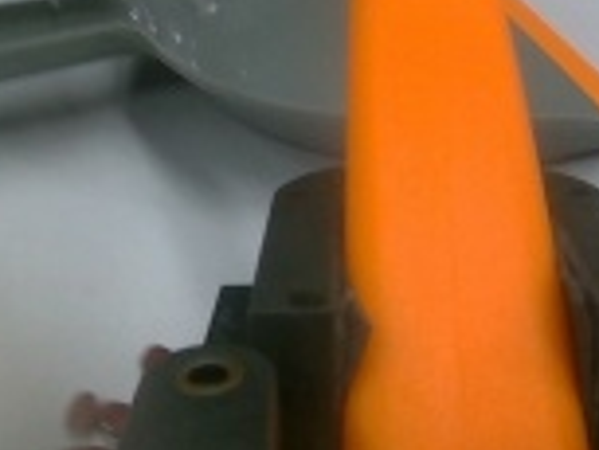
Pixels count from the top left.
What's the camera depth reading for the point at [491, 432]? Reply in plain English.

About 7.3 cm.

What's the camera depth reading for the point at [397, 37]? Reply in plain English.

About 9.3 cm.

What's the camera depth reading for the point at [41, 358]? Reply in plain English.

About 21.6 cm.

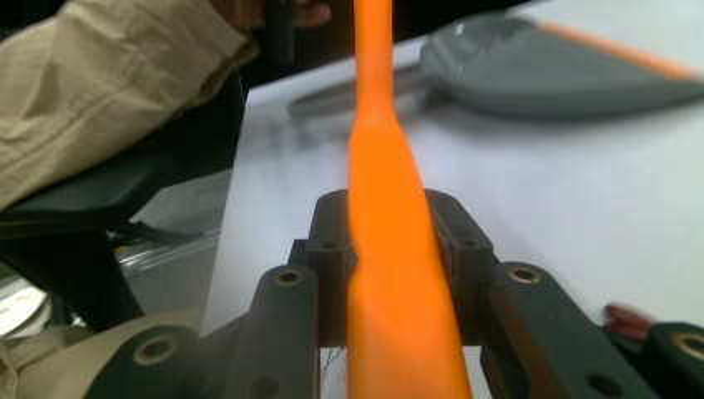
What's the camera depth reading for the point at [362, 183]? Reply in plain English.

About 9.6 cm.

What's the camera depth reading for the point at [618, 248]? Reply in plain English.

About 14.9 cm.

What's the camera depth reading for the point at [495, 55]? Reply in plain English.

About 31.8 cm.

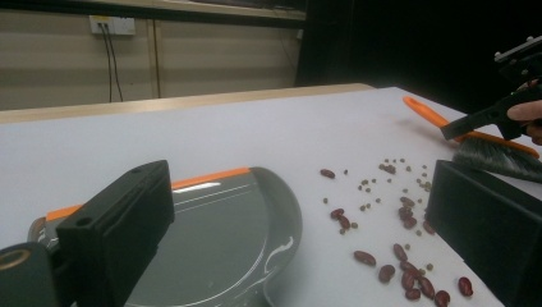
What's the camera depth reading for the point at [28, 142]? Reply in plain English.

About 29.4 cm.

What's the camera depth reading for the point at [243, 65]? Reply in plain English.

About 162.9 cm.

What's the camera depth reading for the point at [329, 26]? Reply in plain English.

About 142.5 cm.

